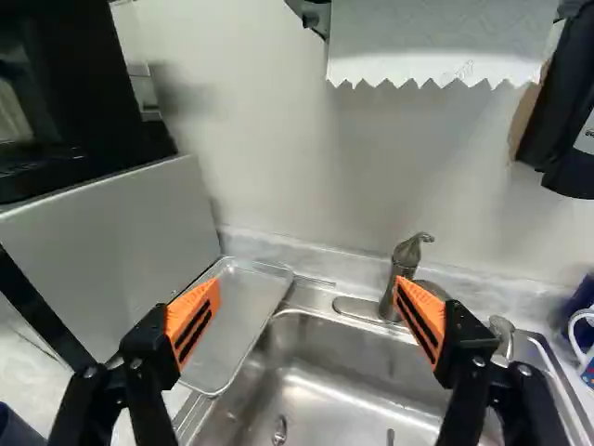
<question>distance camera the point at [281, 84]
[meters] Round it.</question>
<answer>0.43 m</answer>
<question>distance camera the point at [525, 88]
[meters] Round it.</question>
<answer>0.32 m</answer>
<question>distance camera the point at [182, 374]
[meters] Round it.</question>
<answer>0.38 m</answer>
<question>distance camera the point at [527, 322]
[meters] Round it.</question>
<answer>0.46 m</answer>
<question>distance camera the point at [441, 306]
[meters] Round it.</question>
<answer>0.14 m</answer>
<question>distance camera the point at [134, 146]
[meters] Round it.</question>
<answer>0.38 m</answer>
